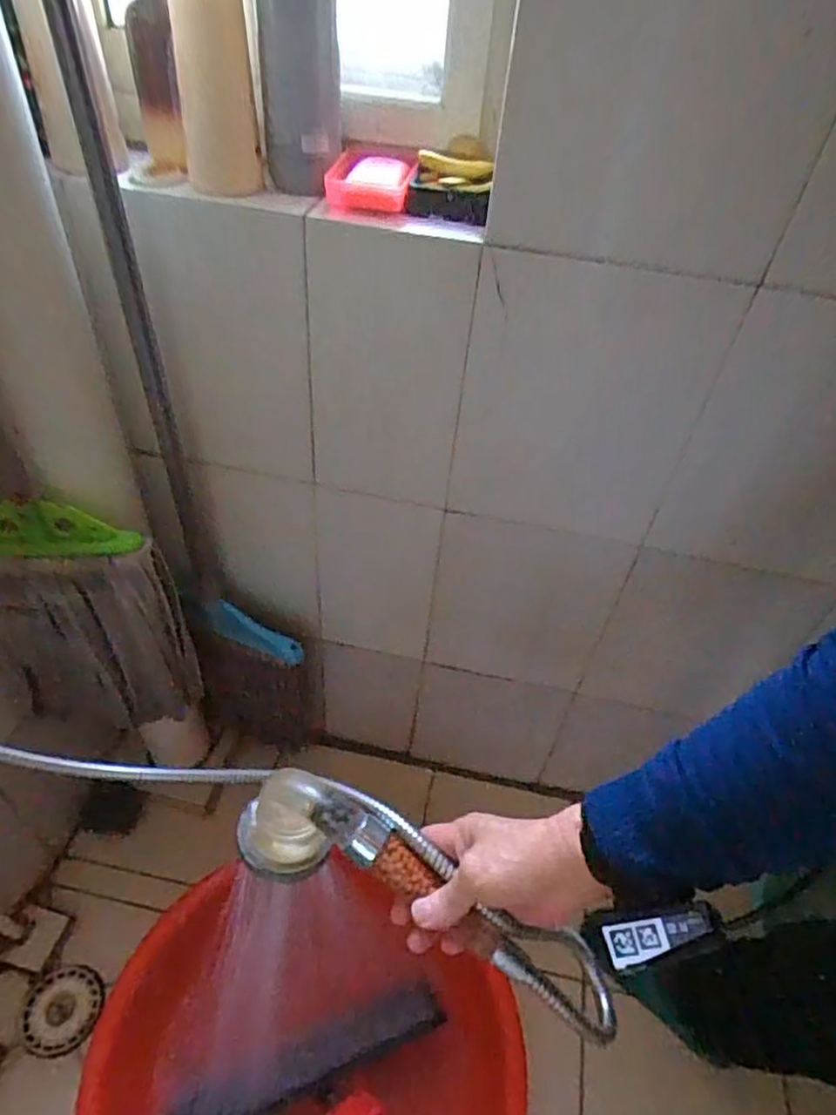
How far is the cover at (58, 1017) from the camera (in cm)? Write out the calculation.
Endpoints: (63, 966), (62, 1057)
Actual size ≈ 12.8 cm
Size in pixels = √((63 − 62)² + (1057 − 966)²) = 91 px
Focal length ≈ 660 px
Depth = focal length × actual size / size in pixels = 660 × 12.8 / 91 = 92.8 cm
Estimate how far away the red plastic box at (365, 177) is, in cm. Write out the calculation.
Endpoints: (323, 180), (413, 180)
Actual size ≈ 8.5 cm
Size in pixels = 413 − 323 = 90 px
Depth = focal length × actual size / size in pixels = 660 × 8.5 / 90 = 62.3 cm
